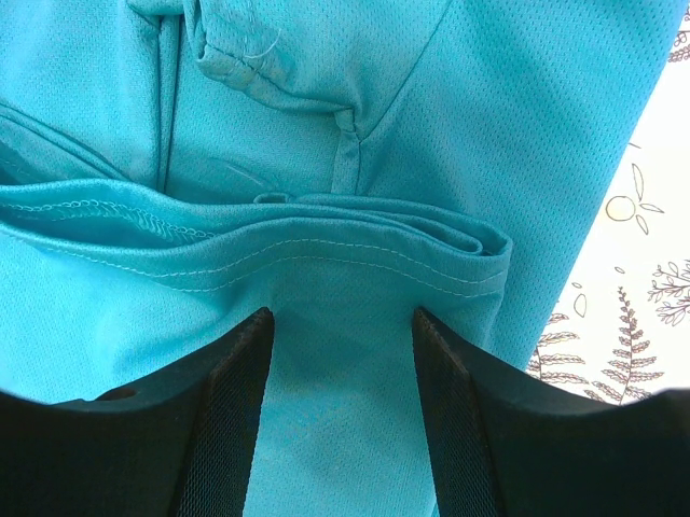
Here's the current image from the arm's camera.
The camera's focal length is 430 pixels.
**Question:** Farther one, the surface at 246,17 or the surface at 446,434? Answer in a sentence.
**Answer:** That's the surface at 246,17.

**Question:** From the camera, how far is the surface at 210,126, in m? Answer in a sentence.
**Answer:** That's 0.142 metres.

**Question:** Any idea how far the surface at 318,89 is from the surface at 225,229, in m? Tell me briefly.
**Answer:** About 0.052 metres.

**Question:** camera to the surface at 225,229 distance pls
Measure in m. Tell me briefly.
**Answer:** 0.136 metres or so.

